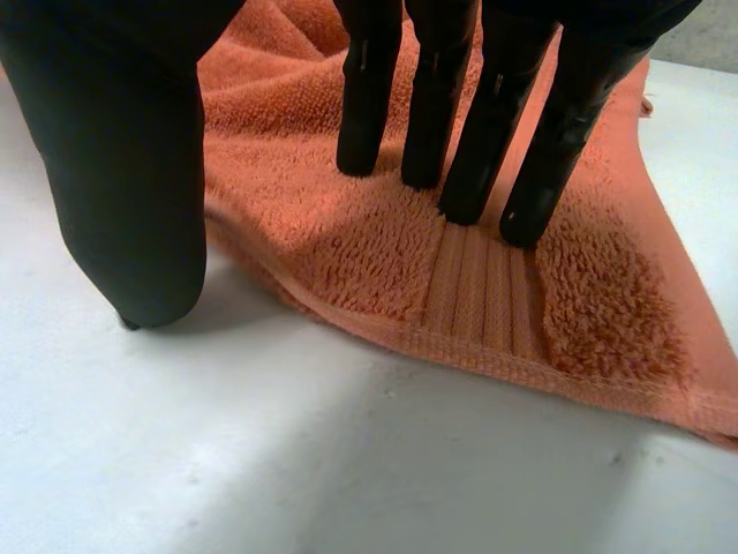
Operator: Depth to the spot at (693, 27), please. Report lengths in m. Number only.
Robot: 0.466
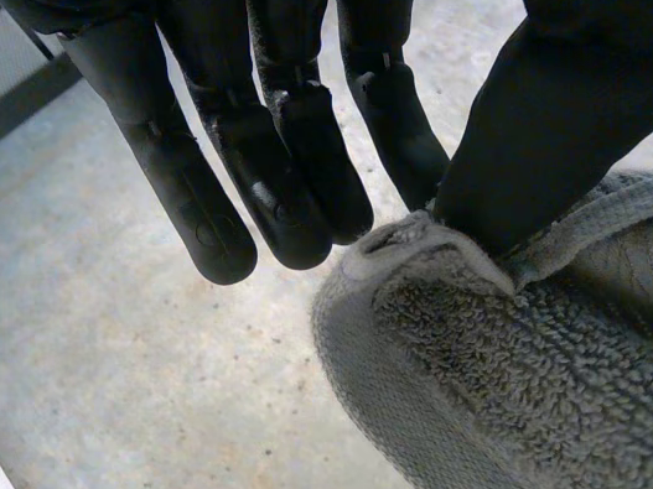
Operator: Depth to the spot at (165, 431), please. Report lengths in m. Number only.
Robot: 0.740
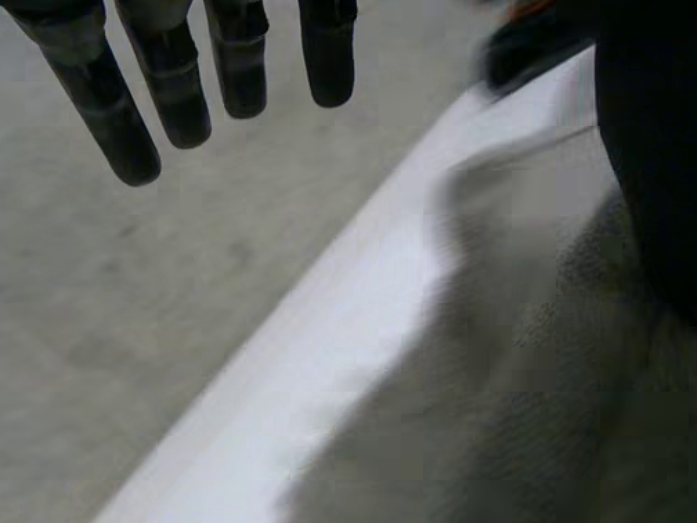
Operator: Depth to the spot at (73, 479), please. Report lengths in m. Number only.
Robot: 0.469
